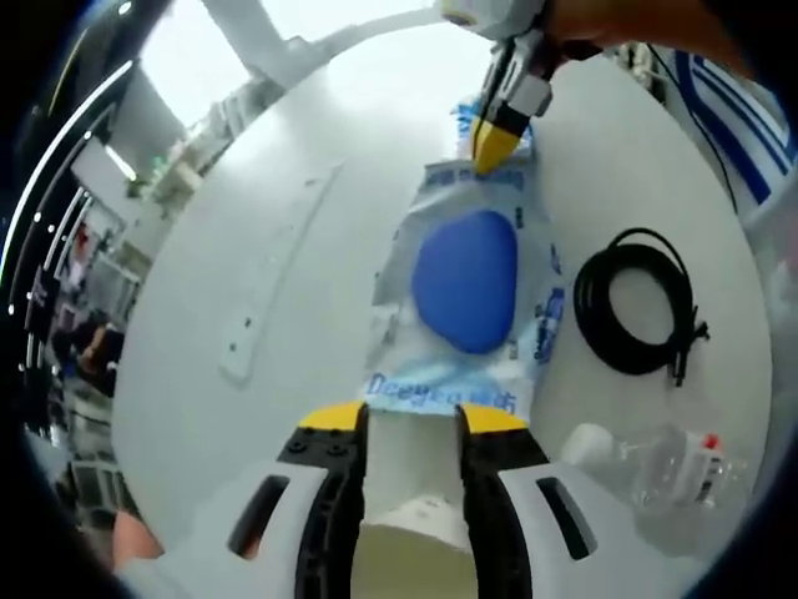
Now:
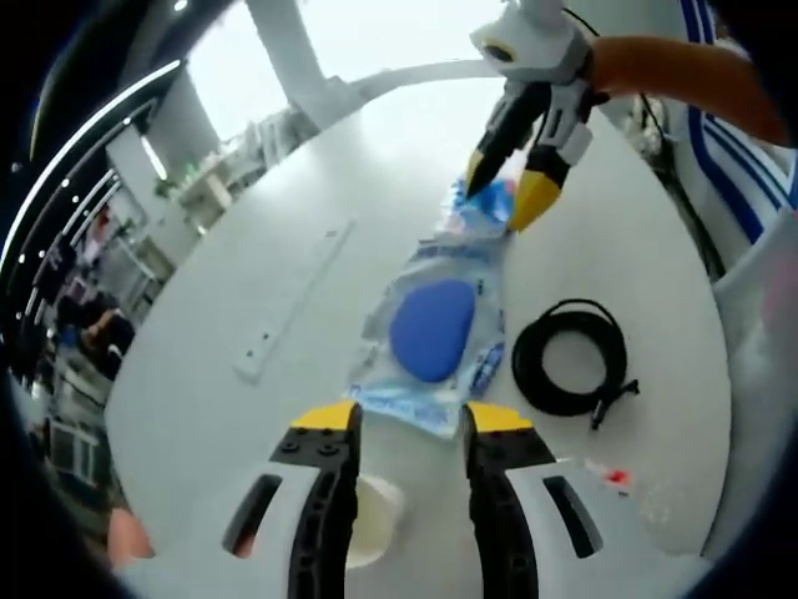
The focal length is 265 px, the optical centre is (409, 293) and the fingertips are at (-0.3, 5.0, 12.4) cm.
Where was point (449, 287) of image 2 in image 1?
[479, 221]
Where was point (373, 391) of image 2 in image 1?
[402, 378]
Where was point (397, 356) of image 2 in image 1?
[427, 322]
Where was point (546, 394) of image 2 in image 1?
[620, 349]
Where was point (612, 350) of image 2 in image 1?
[676, 291]
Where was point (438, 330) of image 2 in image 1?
[476, 280]
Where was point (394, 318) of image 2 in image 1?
[414, 271]
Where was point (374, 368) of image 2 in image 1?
[397, 346]
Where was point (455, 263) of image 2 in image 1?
[481, 190]
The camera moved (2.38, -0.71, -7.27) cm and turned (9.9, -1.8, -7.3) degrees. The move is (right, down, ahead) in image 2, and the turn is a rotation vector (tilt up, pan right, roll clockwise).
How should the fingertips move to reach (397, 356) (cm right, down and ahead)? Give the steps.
Match in image 1: (427, 322)
Lens distortion: small
With the camera's turn undone = (427, 322) rotated by (-9.9, 1.8, 7.3) degrees = (429, 372)
Shift in x = 429 - 397 = 32 px
Pixels from centre = 429 - 409 = 20 px
Depth = (focal length × move right - pixels from centre × move ahead) / shift = (265 × 2.38 - 20 × (-7.27)) / 32 = (630.7 - (-145.4)) / 32 = 776.1 / 32 = 24.3 cm
Right of the camera = (x - centre x) × depth / focal length = (397 - 409) × 24.3 / 265 = -1.1 cm
Down from the camera = (y - centre y) × depth / focal length = (356 - 293) × 24.3 / 265 = 5.8 cm
Offset = (right, down, depth) - fingertips = (-1.1, 5.8, 24.3) - (-0.3, 5.0, 12.4) = (-0.8, 0.8, 11.9) cm
If I closed now, would that point be between the fingertips? no
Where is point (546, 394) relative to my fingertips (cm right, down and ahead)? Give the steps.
Match in image 1: (620, 349)
Lens distortion: too large to triangulate
Depth by eye ≈ 19.0 cm
Right of the camera ≈ 11.6 cm
Down from the camera ≈ 8.5 cm
Offset = (right, down, depth) - fingertips = (11.6, 8.5, 19.0) - (-0.3, 5.0, 12.4) = (11.9, 3.5, 6.6) cm
If I closed now, would that point be between the fingertips? no
